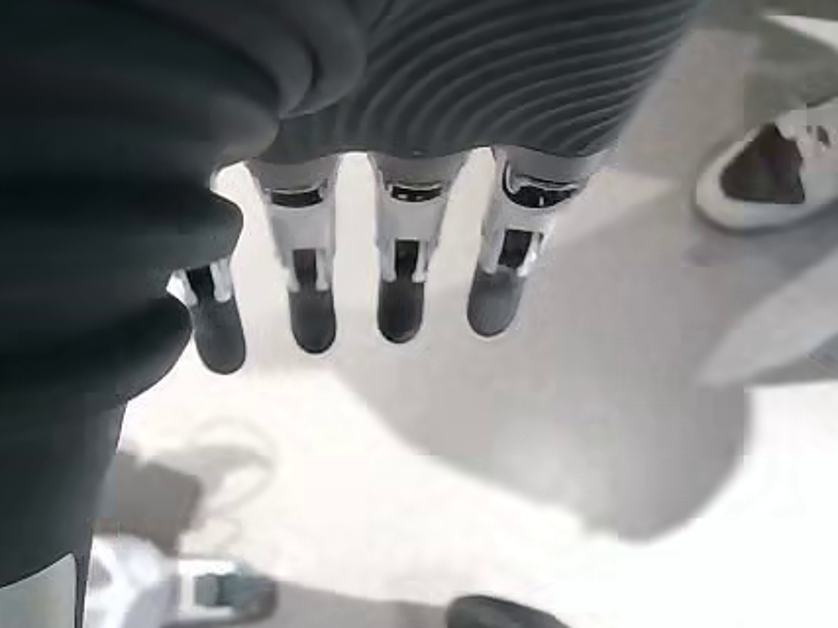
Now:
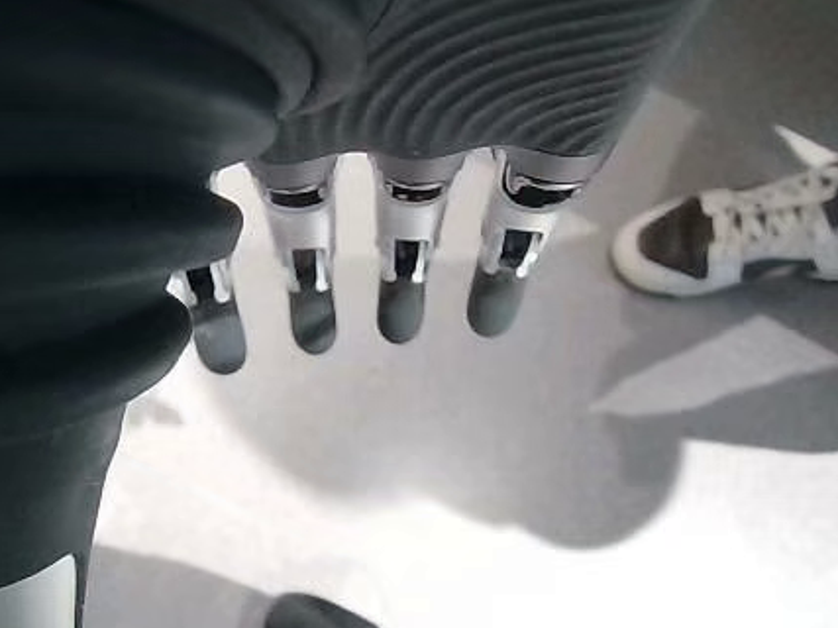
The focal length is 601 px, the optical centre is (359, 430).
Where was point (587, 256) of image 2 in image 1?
[668, 210]
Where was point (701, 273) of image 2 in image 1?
[799, 198]
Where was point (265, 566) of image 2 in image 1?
[431, 578]
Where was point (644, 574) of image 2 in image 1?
[812, 512]
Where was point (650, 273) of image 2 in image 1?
[743, 212]
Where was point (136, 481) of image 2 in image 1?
[301, 526]
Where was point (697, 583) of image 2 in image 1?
out of view
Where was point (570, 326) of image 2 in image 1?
[670, 286]
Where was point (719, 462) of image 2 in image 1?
out of view
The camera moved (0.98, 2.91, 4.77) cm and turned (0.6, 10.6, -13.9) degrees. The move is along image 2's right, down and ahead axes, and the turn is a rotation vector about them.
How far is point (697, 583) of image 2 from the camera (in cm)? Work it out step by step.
Match in image 1: out of view, so can't triangulate
Depth ≈ 51.7 cm
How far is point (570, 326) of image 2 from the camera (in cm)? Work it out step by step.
Match in image 1: (670, 286)
Lens distortion: small
Without the rotation = (670, 286) rotated by (-0.6, -10.6, 13.9) degrees = (562, 363)
Shift in y = 363 - 326 = 37 px
Pixels from centre = 363 - 430 = -67 px
Depth = (focal length × move down - pixels from centre × move ahead) / shift = (601 × 2.91 - (-67) × 4.77) / 37 = (1748.91 - (-319.59)) / 37 = 2068.5 / 37 = 55.9 cm
